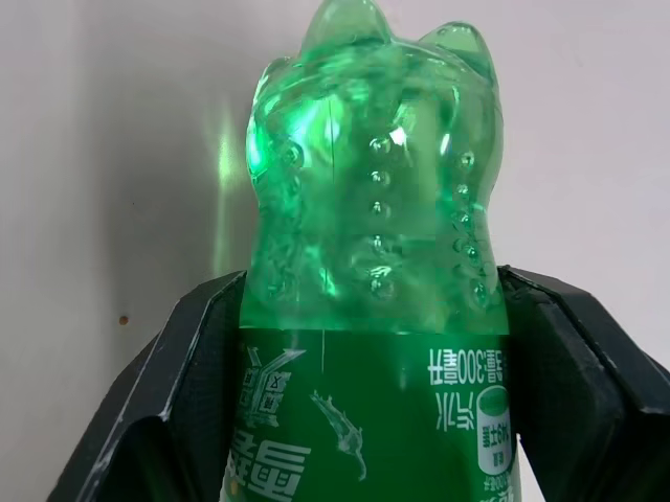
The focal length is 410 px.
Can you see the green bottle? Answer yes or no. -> Yes
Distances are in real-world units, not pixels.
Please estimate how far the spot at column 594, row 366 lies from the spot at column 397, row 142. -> 4.9 centimeters
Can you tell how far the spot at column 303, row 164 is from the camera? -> 8.0 centimeters
